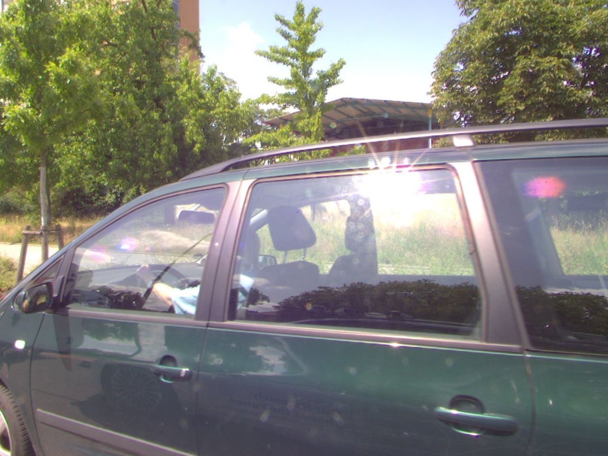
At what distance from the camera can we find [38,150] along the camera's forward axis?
7.63 metres

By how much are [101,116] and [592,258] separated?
27.8 ft

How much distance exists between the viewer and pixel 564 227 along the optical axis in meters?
1.40

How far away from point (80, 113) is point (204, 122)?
1132cm

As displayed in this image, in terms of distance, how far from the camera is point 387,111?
42403 mm

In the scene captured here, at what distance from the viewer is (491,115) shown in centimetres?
1457

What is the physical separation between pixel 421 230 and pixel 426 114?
4608 cm

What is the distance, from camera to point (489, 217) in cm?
141

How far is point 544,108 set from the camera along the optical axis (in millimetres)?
12991

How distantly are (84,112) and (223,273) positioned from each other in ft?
20.2

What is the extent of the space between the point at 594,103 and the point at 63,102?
1274cm

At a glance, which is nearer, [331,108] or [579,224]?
[579,224]

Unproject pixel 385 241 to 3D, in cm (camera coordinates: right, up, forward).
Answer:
(26, -4, 157)

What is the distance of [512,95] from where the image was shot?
13486mm

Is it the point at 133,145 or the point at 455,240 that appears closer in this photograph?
the point at 455,240

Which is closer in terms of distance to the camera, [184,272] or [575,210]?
[575,210]

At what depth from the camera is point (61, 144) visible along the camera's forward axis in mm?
8720

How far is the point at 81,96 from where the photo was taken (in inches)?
294

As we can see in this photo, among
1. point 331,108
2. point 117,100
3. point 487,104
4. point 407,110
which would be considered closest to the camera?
point 117,100

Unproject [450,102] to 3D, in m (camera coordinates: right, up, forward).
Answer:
(4.73, 3.93, 16.07)

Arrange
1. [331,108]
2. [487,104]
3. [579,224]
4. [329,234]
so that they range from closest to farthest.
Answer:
[579,224]
[329,234]
[487,104]
[331,108]

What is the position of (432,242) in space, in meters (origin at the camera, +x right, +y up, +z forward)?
(0.41, -0.04, 1.58)

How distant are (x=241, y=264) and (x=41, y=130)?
574 centimetres
